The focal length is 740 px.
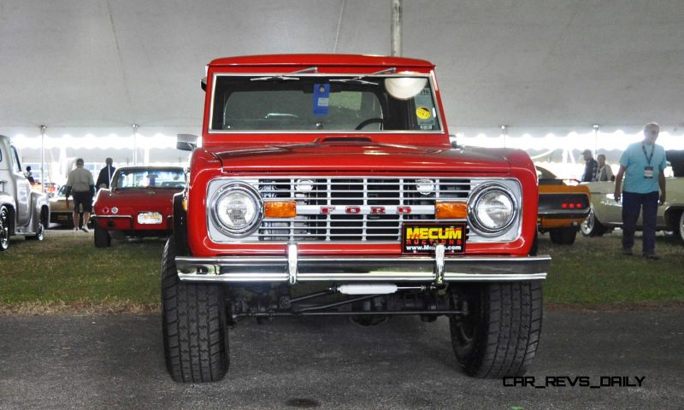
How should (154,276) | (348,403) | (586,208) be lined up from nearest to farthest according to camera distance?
(348,403), (154,276), (586,208)

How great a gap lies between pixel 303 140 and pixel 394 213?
1.34 m

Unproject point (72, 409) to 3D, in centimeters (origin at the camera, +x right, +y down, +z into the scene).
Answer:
(-127, 96, 349)

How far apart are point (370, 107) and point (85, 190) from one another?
515 inches

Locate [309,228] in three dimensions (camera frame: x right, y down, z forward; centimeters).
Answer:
(-16, 11, 363)

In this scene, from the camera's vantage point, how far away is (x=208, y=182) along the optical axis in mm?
3553

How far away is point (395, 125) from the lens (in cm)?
507

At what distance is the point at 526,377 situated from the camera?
4074 mm

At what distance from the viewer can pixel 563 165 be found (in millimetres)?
29375

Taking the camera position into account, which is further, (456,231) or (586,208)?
(586,208)

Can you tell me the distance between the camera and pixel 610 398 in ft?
12.1

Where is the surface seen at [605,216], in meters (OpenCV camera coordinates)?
(5.02, 0.22, 14.12)

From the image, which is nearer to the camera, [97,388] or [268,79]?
[97,388]

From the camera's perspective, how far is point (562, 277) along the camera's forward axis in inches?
324

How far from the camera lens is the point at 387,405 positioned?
355 centimetres

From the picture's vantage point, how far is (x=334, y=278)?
11.3 feet

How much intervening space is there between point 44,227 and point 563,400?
12972 mm

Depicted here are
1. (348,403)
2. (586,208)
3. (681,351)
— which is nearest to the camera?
(348,403)

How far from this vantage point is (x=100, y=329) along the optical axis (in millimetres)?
5434

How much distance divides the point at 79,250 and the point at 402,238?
9483 millimetres

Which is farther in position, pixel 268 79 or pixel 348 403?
pixel 268 79

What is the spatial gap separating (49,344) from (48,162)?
37670 mm

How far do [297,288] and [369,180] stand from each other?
388 cm
